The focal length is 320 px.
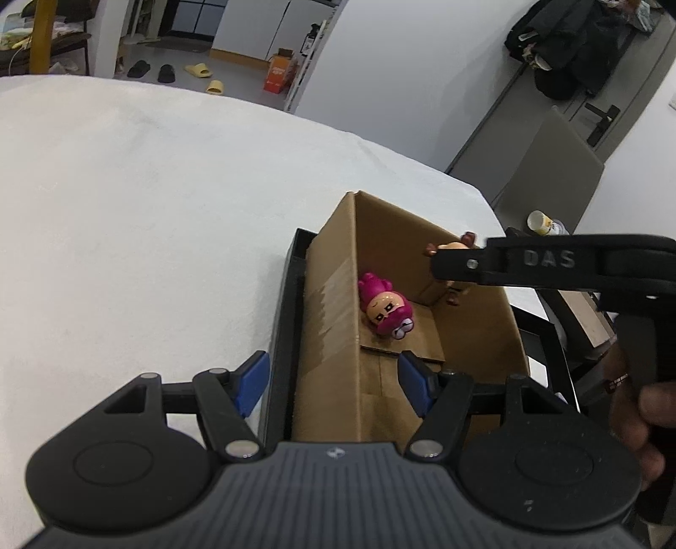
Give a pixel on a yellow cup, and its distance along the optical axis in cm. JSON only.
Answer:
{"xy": [543, 222], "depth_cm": 74.2}

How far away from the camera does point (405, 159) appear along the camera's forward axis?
25.04 inches

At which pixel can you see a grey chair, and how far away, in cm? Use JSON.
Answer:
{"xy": [558, 169], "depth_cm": 72.7}

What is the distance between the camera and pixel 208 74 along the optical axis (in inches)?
63.51

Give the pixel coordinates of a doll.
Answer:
(454, 245)

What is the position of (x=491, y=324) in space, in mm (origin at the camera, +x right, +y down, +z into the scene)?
(139, 37, 253)

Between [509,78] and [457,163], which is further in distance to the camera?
[457,163]

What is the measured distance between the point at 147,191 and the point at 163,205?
31mm

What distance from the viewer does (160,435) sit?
2.27 inches

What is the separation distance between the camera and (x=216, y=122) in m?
0.440

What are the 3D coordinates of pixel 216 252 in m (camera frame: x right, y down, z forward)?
(-0.112, -0.029, 0.283)

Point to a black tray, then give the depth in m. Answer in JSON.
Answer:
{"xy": [292, 262], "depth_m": 0.302}

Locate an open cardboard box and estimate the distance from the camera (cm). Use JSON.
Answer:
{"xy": [338, 262], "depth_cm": 20.0}

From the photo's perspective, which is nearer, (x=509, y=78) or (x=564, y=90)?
(x=564, y=90)

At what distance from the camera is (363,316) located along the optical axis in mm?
280

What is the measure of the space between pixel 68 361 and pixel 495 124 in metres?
1.799

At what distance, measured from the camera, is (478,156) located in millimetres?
1439

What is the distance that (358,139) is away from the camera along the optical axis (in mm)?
606

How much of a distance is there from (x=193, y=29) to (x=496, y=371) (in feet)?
11.321

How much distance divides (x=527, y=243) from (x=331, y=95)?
152.5 centimetres

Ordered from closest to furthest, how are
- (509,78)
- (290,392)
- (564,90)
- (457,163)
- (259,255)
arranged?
1. (290,392)
2. (259,255)
3. (564,90)
4. (509,78)
5. (457,163)

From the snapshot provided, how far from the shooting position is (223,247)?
0.952 feet
